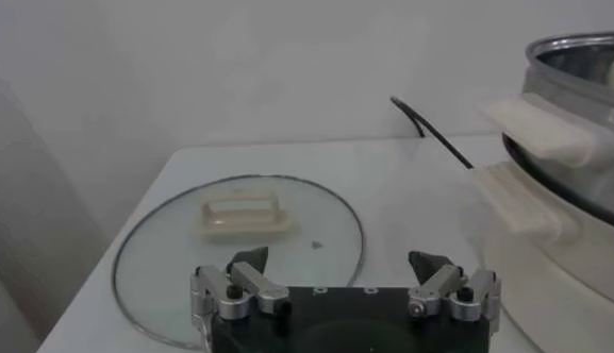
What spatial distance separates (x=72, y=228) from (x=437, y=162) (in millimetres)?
725

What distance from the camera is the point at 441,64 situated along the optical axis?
0.577 metres

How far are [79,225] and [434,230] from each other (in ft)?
2.270

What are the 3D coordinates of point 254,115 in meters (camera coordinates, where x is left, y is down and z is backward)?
(0.091, -0.107, -0.619)

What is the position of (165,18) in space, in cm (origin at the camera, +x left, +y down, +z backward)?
(21.5, -24.1, -53.7)

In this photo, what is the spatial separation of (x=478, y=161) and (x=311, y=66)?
12.59 inches

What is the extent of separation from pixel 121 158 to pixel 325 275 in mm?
479

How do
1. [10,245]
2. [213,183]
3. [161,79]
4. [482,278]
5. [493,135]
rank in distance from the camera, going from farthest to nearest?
[10,245]
[493,135]
[161,79]
[213,183]
[482,278]

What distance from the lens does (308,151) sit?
24.00 inches

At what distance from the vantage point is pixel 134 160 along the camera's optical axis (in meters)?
0.658

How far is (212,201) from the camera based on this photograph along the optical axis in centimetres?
40.4

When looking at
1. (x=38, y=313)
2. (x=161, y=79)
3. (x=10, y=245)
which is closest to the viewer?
(x=161, y=79)

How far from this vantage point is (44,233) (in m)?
0.736

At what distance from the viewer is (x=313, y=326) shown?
0.139 metres

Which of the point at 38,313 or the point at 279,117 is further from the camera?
the point at 38,313

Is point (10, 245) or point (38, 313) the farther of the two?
point (38, 313)

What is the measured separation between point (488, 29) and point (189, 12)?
472 mm

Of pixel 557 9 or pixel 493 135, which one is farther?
pixel 493 135

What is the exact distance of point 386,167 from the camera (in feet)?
1.839

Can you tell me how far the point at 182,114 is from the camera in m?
0.616

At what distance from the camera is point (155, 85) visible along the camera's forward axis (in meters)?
0.589

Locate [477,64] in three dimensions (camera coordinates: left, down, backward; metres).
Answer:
(-0.290, -0.190, -0.577)

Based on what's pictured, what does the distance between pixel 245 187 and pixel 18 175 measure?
1.556ft
